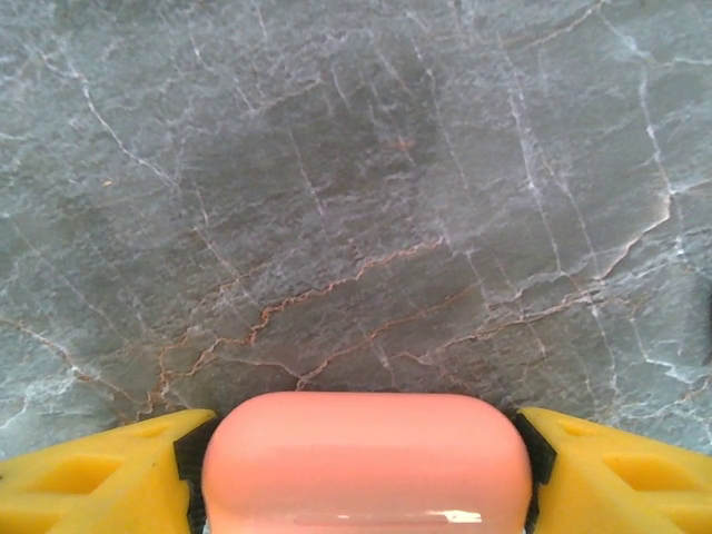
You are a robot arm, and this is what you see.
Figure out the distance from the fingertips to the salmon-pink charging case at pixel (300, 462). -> 27 mm.
